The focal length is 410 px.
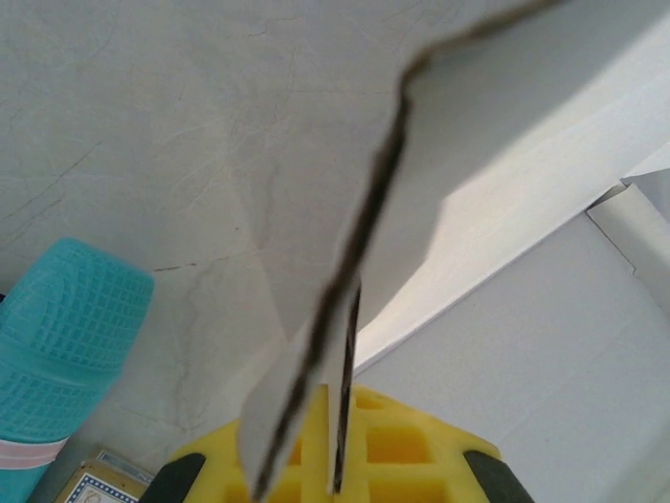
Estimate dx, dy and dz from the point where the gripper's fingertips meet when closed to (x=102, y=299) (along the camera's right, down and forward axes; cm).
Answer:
(-7.5, -2.0, 4.1)

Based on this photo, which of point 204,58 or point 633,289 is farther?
point 633,289

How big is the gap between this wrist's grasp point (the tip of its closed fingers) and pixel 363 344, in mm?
104

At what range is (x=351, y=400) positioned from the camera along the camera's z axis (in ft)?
0.264

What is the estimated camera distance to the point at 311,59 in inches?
8.16

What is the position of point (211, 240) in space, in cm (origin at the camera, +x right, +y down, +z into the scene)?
(-5.3, -0.6, 18.4)

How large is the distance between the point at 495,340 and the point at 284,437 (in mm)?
174

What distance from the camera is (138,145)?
0.181 m

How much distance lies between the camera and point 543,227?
0.237m

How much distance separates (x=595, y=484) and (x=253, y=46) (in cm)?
29.3

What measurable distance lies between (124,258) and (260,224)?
0.060m

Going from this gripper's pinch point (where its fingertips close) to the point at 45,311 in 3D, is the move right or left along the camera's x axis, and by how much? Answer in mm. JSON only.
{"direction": "left", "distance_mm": 89}

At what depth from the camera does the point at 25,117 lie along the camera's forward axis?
0.170 m

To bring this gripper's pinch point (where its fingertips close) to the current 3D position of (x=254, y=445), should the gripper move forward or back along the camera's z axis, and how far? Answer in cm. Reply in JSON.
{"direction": "back", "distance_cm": 2.2}

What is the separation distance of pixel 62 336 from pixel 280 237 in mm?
95

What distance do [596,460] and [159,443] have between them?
0.227 meters

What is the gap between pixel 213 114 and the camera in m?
0.191

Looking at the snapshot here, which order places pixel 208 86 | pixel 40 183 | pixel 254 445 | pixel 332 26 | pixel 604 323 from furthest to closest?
pixel 604 323, pixel 332 26, pixel 208 86, pixel 40 183, pixel 254 445

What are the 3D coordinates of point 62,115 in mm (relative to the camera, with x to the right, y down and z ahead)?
(-114, -59, 174)

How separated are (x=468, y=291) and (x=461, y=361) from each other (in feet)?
0.118

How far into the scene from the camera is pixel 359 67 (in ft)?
0.702

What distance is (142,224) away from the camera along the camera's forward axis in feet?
0.583

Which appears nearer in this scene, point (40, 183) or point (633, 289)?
point (40, 183)

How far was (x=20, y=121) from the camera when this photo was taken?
0.556ft

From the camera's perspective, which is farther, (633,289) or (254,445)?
(633,289)

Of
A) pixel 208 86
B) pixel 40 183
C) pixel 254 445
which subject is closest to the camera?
pixel 254 445

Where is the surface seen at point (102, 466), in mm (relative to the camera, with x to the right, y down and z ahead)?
(-83, 78, 149)
